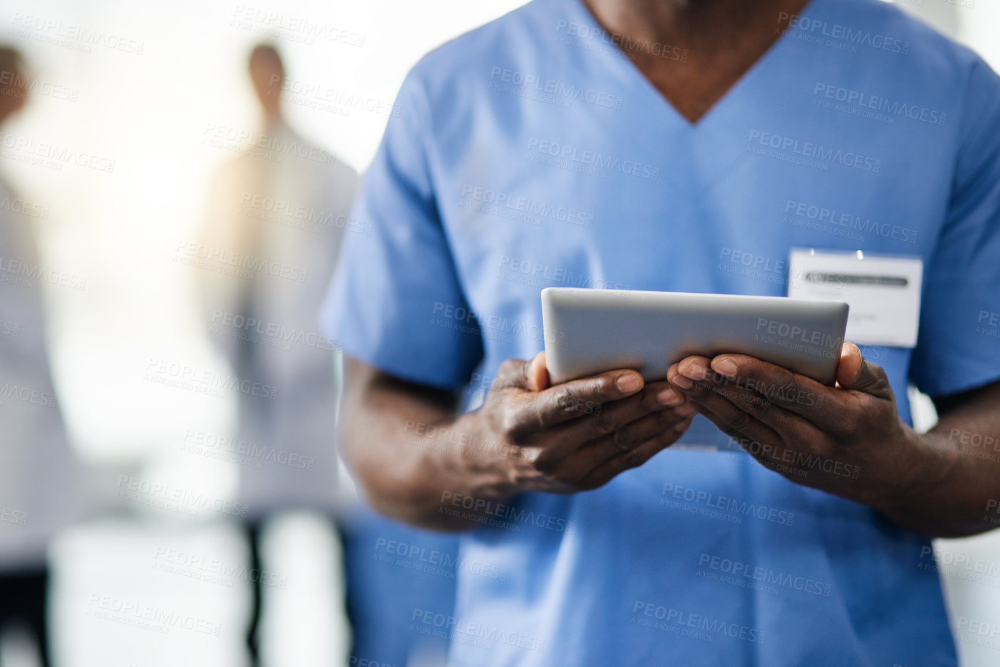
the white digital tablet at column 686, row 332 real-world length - 0.197 m.
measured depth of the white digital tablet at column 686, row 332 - 0.632 m.
